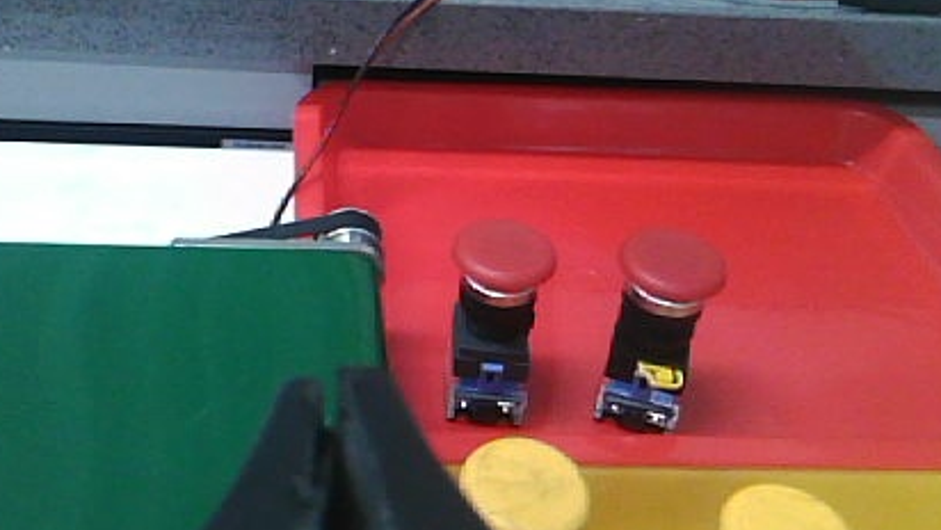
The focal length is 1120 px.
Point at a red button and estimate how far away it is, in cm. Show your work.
Pixel: (505, 257)
Edges: (453, 257), (556, 257)
Span in the image = 556 - 453 = 103 px
True span ≈ 3.8 cm
Distance from the camera = focal length * true span / span in the image = 1120 * 3.8 / 103 = 41.3 cm
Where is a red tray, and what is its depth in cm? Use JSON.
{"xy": [882, 332], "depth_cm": 50.6}
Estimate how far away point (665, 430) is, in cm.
43.7
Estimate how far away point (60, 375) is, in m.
0.36
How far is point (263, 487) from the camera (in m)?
0.09
